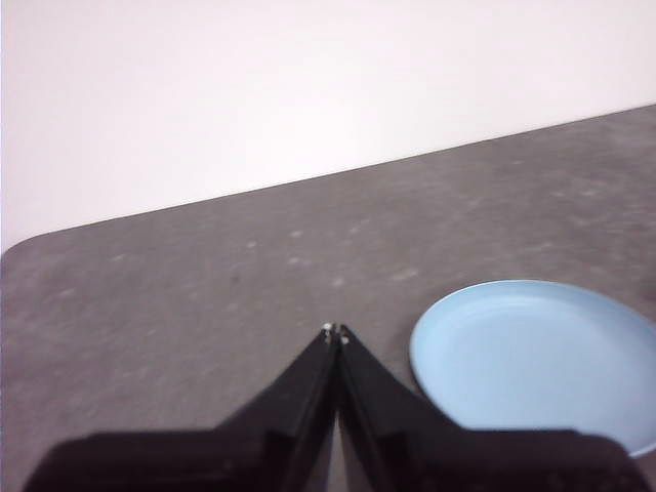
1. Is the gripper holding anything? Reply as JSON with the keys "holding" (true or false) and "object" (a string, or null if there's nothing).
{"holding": false, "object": null}
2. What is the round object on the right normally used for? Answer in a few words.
serving or holding food
3. what depth is the plate seen at (533, 359) at
[centimeters] A rough figure will do. Leave out the unit.
40
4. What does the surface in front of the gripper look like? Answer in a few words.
dark grey-brown, mottled with lighter specks
